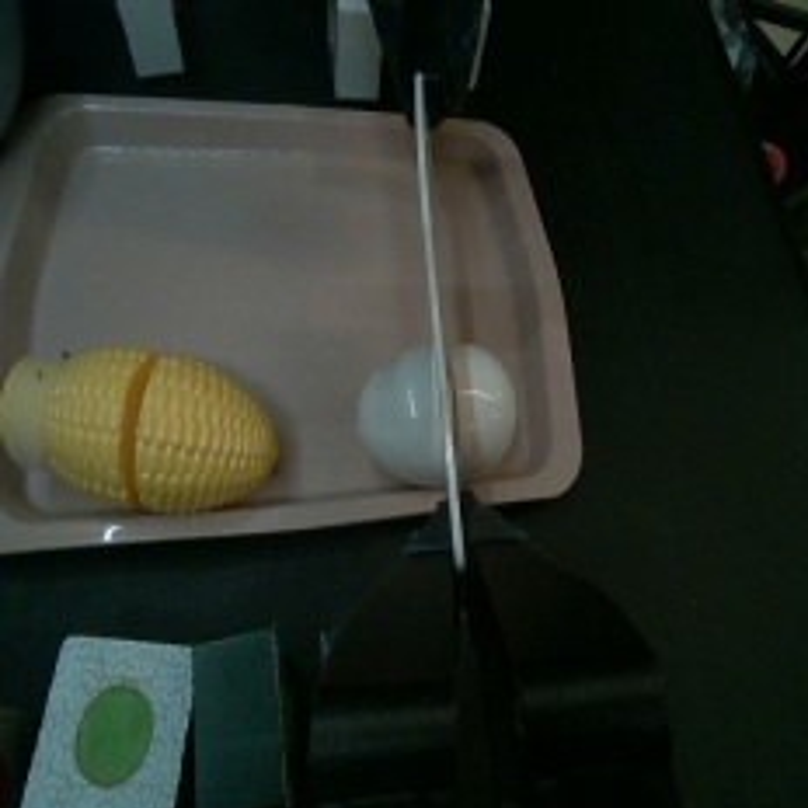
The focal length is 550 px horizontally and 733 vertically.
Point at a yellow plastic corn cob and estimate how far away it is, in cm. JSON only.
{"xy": [144, 430], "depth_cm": 13.9}
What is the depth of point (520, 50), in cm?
27.5
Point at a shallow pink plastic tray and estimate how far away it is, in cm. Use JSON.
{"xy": [315, 158], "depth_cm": 22.3}
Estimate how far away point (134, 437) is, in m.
0.138
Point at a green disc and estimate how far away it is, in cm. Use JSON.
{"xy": [148, 729], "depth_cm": 12.2}
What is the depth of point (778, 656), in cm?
19.8
